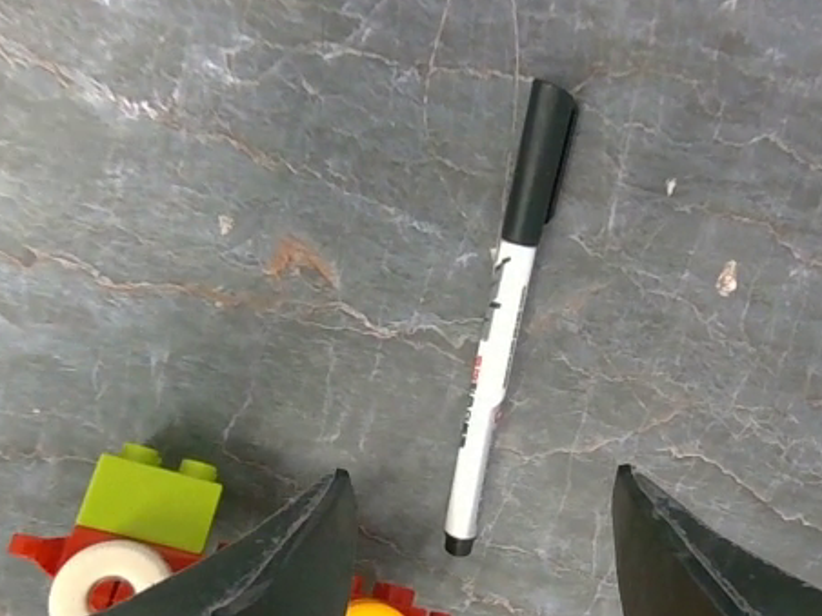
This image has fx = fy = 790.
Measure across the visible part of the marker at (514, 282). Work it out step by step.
Actual size ≈ 14.0 cm
Edge pixels: (455, 555), (557, 86)
Apparent size = √((557 - 455)² + (555 - 86)²) = 480 px
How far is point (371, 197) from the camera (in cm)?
21.2
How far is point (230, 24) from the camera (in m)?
0.192
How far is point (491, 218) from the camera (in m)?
0.219
